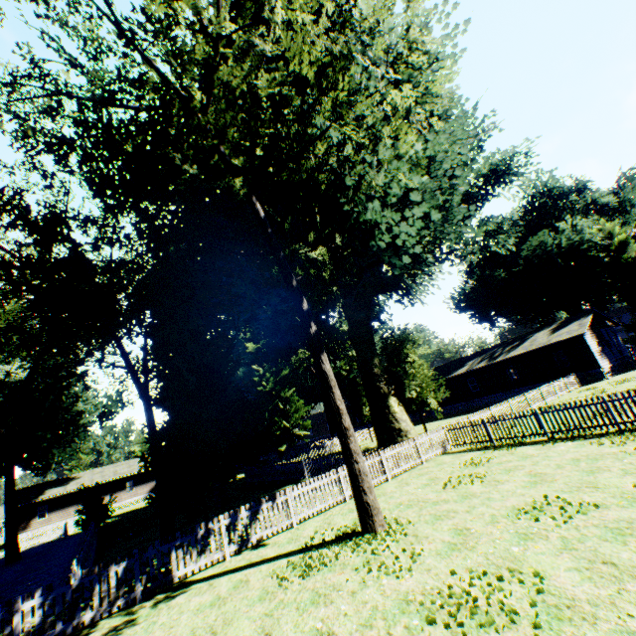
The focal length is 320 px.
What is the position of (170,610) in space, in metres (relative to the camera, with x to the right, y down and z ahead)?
(-3.59, 7.13, 7.75)

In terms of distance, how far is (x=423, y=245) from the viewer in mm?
20844

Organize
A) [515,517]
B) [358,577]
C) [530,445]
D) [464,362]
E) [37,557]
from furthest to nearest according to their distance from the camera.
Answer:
[464,362] > [37,557] > [530,445] > [515,517] > [358,577]

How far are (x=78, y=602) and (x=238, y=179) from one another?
41.2ft

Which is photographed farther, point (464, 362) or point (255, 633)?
point (464, 362)

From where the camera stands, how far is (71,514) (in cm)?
4316

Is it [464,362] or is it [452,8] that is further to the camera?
[464,362]

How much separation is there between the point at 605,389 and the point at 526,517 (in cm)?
2275

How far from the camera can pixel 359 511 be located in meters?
9.01

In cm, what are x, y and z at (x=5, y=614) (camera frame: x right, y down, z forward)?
(-746, 708, 759)

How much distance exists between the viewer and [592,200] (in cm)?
4631

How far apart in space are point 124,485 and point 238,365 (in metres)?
34.1

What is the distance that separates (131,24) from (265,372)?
46.5m

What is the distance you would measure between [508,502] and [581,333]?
2860cm

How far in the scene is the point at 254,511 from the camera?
1121 cm

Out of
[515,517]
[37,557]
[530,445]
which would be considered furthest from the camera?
[37,557]

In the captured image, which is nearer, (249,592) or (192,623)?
(192,623)

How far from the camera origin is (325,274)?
14.2 metres

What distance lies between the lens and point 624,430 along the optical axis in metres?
11.4

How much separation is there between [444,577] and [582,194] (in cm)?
6274

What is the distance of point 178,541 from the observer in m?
9.80

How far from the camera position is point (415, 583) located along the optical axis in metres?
5.81

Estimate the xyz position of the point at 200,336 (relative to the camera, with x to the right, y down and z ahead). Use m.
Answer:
(-10.66, 1.66, 28.78)
